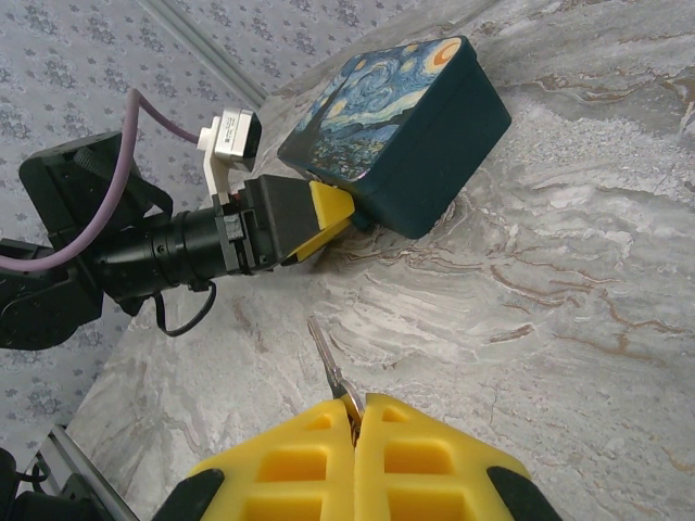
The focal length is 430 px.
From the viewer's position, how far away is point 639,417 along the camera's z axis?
171mm

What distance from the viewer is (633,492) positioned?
0.523 ft

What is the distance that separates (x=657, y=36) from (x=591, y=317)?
0.203 metres

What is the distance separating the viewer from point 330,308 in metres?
0.348

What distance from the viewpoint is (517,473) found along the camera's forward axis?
6.2 cm

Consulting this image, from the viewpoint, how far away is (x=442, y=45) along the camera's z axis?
297 millimetres

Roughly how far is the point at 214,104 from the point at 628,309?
0.876 meters

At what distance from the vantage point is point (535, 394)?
0.665ft

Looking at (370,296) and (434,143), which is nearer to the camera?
(434,143)

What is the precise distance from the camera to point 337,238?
40.1 centimetres

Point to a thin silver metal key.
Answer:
[326,358]

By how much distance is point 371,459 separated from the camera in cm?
6.6

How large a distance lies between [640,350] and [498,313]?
0.235 ft

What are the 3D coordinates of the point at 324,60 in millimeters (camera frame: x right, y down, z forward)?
(-45, -365, 766)

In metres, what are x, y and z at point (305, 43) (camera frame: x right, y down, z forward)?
(-0.080, -0.403, 0.783)

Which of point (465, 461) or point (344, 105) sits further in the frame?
point (344, 105)

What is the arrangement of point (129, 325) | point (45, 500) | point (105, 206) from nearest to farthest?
point (105, 206) < point (45, 500) < point (129, 325)

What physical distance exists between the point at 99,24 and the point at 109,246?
657 mm
